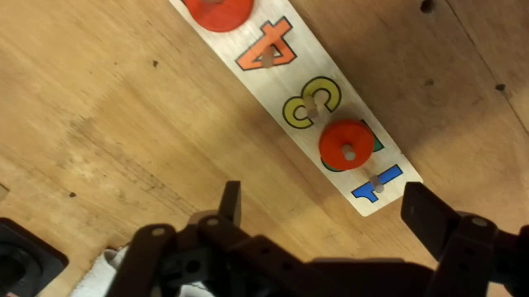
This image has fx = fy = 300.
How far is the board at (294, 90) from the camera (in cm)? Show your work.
True size ≈ 5.6 cm
Opposite edges: (269, 113), (331, 59)
Apparent size = √((331 − 269)² + (113 − 59)²) = 82 px
Depth = focal length × true size / apparent size = 300 × 5.6 / 82 = 20.5 cm
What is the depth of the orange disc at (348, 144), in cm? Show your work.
True size ≈ 3.8 cm
Opposite edges: (319, 144), (374, 144)
Apparent size = 374 − 319 = 55 px
Depth = focal length × true size / apparent size = 300 × 3.8 / 55 = 20.7 cm
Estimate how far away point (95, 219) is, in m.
0.273
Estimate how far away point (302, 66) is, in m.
0.203
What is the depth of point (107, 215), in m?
0.271
